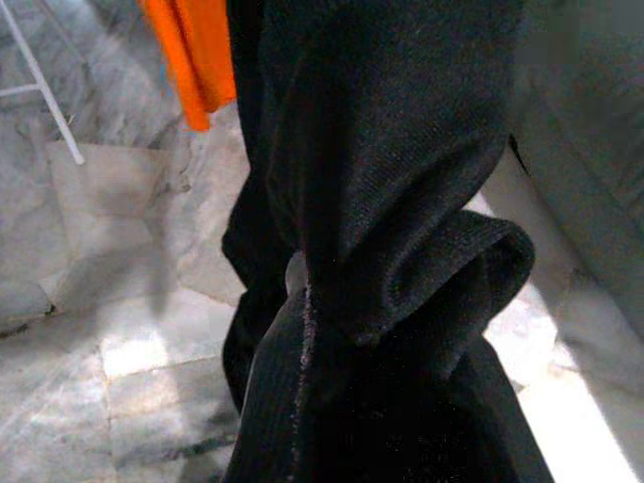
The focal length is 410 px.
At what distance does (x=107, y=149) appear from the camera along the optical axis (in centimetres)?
98.9

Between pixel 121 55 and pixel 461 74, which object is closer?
pixel 461 74

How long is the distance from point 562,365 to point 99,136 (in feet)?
3.739

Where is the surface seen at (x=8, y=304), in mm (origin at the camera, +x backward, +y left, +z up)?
(-800, 623, -131)

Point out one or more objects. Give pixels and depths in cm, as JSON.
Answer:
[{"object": "black cloth", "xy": [382, 201], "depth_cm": 5.6}]

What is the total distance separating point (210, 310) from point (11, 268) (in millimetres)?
440

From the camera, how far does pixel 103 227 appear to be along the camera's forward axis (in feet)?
2.885

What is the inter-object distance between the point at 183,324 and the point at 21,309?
32.8cm

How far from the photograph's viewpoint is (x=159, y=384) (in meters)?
0.722

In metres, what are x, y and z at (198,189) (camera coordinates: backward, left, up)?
(-0.921, 0.284, 0.109)

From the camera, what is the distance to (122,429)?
0.690 m

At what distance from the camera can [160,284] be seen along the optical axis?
32.03 inches

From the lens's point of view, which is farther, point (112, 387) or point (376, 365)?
point (112, 387)

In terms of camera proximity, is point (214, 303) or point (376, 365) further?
point (214, 303)

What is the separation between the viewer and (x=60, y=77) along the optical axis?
44.37 inches

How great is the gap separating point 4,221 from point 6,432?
0.448 m

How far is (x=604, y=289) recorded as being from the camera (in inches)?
31.53

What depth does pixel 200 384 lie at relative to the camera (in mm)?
720
